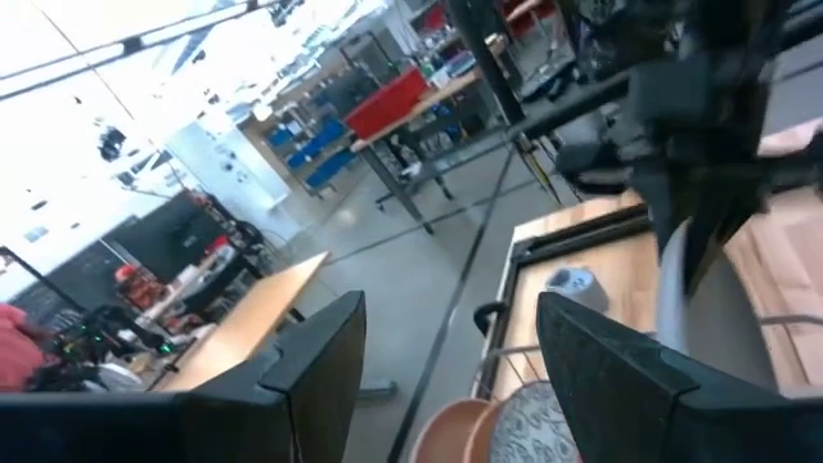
Wrist-cam up/down from the gripper axis toward the grey plate at [533, 439]: down
the grey plate at [533, 439] left/right of gripper: right
jaw tips to the grey plate at [533, 439] forward along the tool axis: 23.9 cm
